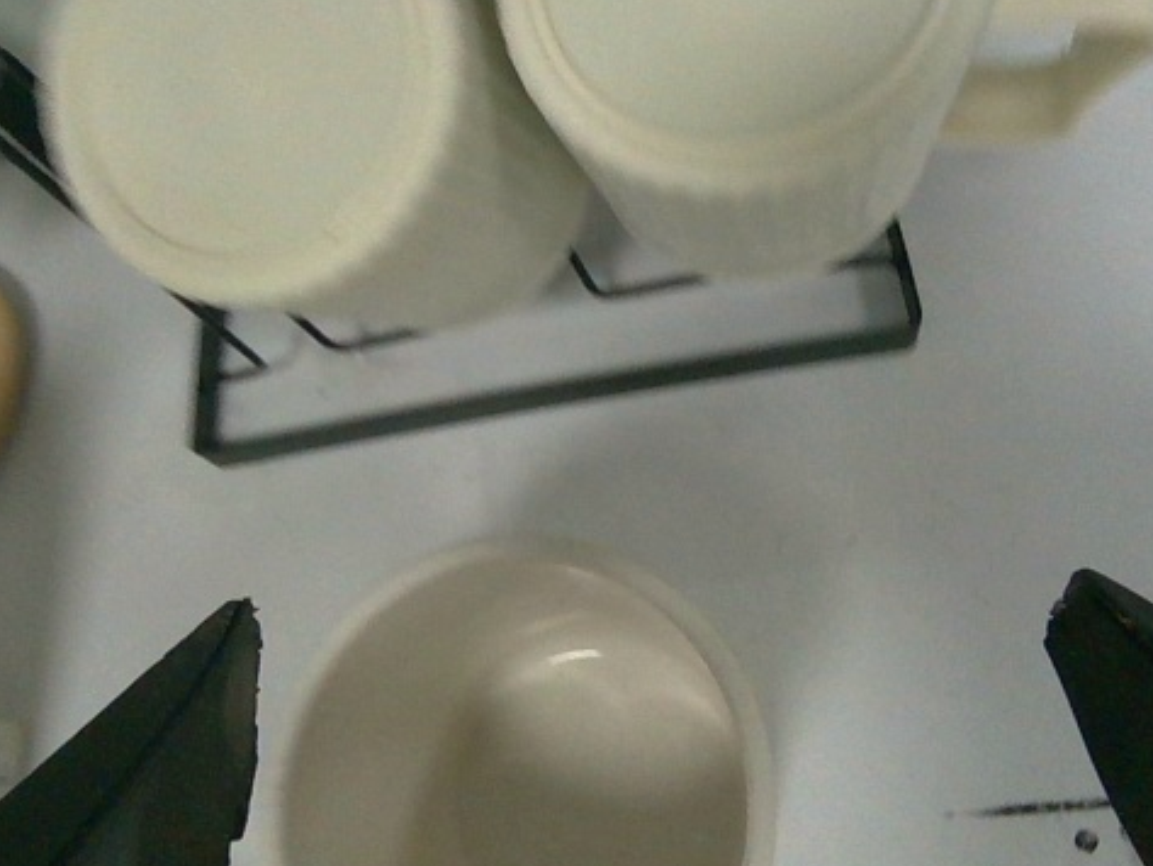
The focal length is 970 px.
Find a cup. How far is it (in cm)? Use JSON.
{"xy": [526, 760], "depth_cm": 25.5}
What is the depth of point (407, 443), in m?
0.31
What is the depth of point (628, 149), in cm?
14.7
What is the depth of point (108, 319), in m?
0.36
